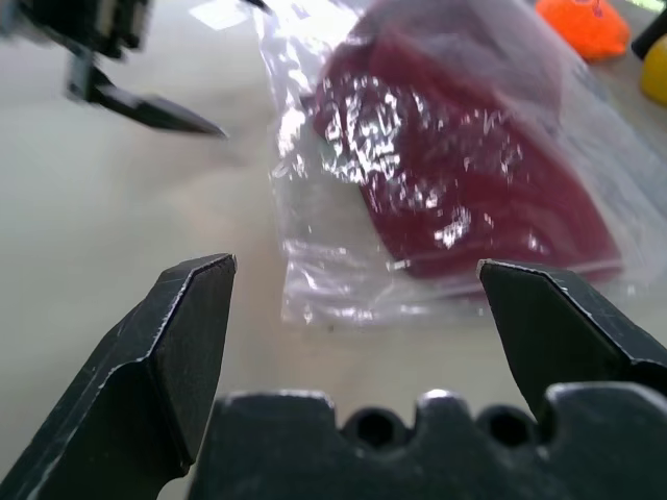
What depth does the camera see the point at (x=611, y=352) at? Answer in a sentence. The depth is 6.0 cm.
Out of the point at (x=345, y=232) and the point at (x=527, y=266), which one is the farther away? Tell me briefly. Probably the point at (x=345, y=232).
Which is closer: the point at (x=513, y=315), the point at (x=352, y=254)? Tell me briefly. The point at (x=513, y=315), I think.
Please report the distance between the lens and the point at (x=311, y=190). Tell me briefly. Estimated at 25.5 cm.
